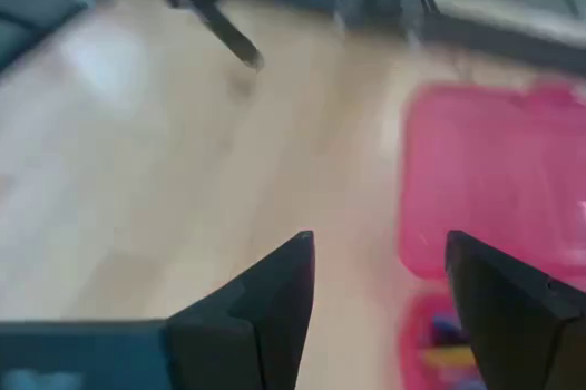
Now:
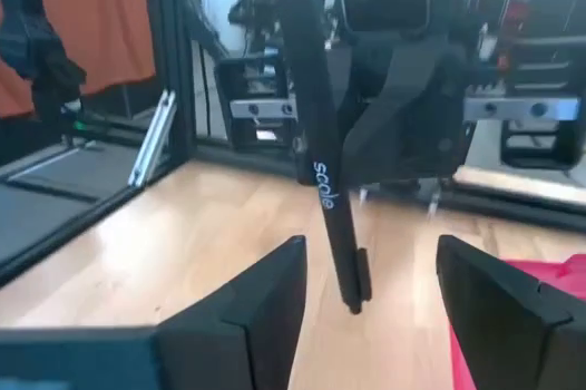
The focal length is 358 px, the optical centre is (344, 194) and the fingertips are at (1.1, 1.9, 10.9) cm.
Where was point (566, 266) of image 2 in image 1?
[528, 98]
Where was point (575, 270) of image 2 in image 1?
[536, 102]
